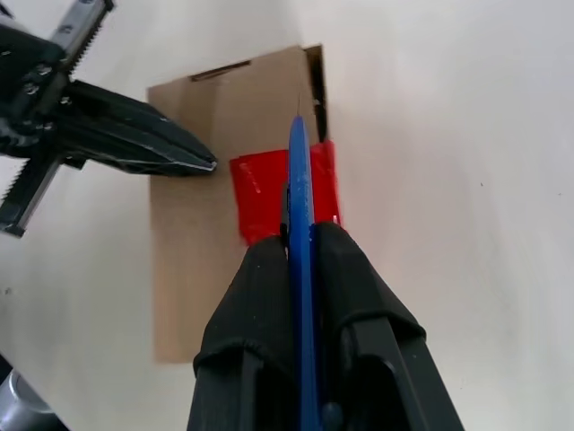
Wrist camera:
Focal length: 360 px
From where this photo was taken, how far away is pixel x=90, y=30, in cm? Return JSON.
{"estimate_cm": 16.0}
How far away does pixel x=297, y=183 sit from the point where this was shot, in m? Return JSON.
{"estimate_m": 0.094}
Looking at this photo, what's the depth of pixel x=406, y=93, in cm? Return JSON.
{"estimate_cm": 24.0}
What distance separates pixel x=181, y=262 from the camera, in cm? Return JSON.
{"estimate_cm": 15.5}
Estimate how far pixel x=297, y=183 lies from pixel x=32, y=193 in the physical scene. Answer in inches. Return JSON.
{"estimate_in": 5.0}
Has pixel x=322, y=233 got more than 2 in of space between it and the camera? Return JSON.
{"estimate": true}
